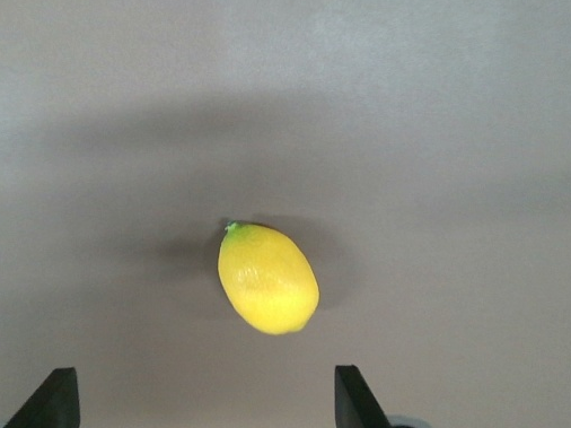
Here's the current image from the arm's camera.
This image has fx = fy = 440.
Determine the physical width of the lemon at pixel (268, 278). Approximately 7.3 cm
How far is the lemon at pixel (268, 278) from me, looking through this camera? Approximately 29.9 cm
